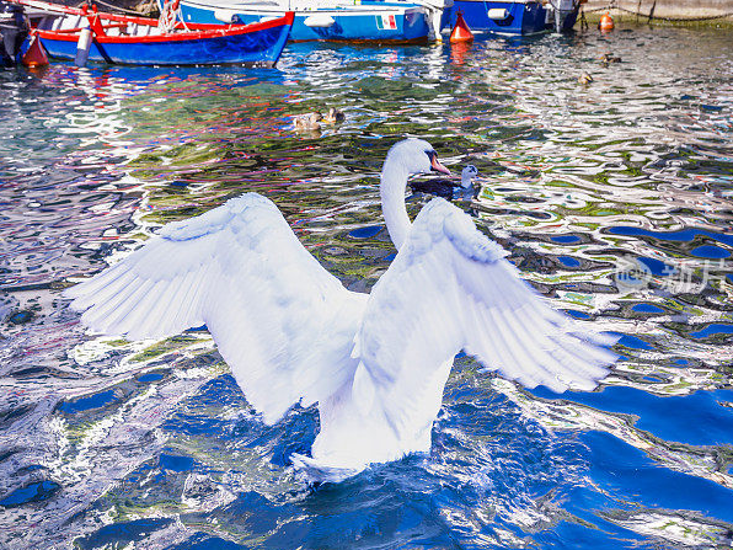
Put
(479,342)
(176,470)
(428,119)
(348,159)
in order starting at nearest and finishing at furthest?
(479,342) < (176,470) < (348,159) < (428,119)

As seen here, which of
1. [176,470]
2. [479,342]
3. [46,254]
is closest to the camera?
[479,342]

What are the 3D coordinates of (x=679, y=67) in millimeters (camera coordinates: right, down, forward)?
(6243, -4145, 15304)

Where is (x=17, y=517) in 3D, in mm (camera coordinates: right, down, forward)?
(-1622, 1128, 3692)

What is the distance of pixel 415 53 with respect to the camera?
61.8 ft

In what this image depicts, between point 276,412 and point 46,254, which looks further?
point 46,254

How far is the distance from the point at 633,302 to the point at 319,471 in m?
3.07

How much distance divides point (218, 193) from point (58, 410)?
162 inches

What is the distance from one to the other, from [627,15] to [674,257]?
59.1ft

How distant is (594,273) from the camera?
613cm

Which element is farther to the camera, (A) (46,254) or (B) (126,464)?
(A) (46,254)

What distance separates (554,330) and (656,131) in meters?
8.47

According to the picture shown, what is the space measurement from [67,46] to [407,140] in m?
16.5

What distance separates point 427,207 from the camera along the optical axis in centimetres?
307

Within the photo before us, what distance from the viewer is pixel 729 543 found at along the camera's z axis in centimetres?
333

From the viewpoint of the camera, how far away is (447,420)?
4.34 meters

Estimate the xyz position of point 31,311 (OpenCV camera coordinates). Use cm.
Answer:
(-246, 27, 583)

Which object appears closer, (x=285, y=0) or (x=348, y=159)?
(x=348, y=159)

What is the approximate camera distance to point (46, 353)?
5.25 metres

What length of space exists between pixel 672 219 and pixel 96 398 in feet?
17.2

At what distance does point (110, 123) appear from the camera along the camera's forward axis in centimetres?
1254

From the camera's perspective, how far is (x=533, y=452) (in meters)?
4.01

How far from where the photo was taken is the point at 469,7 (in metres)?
20.9
